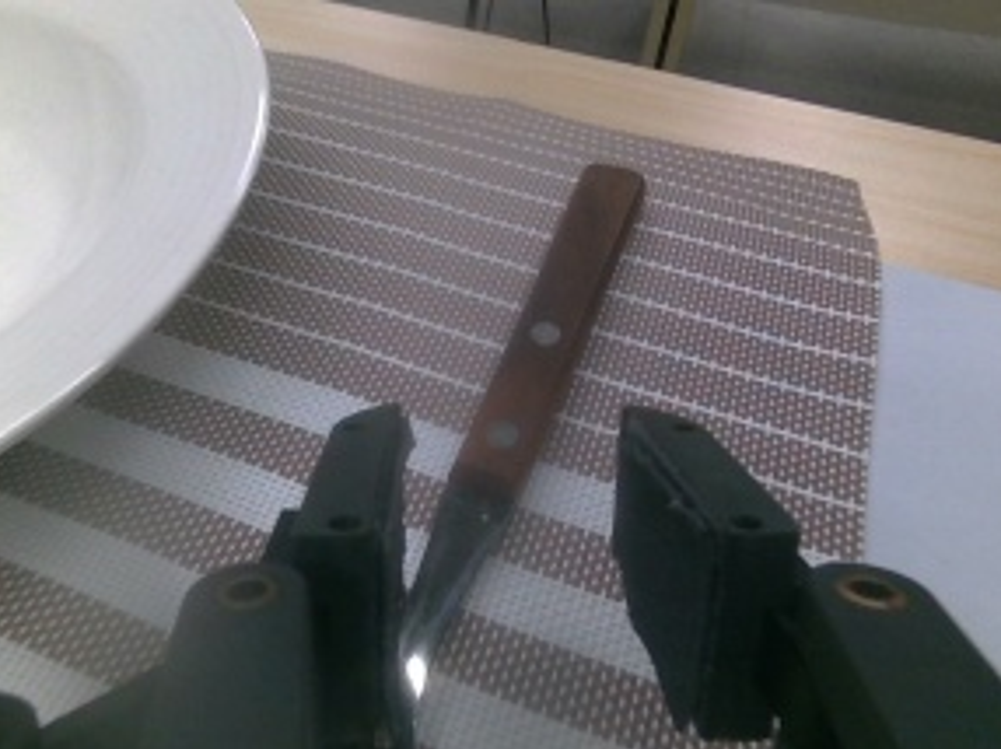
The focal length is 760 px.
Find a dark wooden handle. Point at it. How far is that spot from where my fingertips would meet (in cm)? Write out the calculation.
Where the fingertips would meet: pixel (503, 463), depth: about 11.2 cm
Dark wooden handle: pixel (551, 334), depth: about 15.6 cm
Forward = object depth - fingertip depth = 15.6 - 11.2 = 4.4 cm
Right of the fingertips: about 1.3 cm
Down from the fingertips: about -2.4 cm
Total distance = sqrt(forward^2 + right^2 + down^2) = sqrt(4.4^2 + 1.3^2 + (-2.4)^2) = 5.2 cm
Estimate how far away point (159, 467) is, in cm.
14.4
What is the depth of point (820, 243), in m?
0.187
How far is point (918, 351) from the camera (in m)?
0.163
